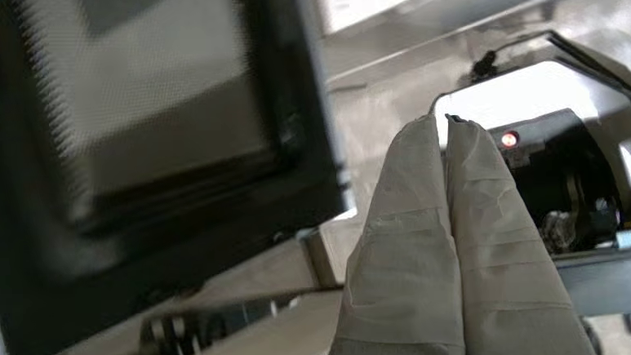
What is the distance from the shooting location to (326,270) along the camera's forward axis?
59.06 inches

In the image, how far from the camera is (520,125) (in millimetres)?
920

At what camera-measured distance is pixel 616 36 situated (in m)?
0.941

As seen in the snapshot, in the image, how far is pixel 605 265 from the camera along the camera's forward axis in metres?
0.366

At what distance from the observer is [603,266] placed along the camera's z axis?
0.367 metres

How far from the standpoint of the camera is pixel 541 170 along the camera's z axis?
0.926 meters
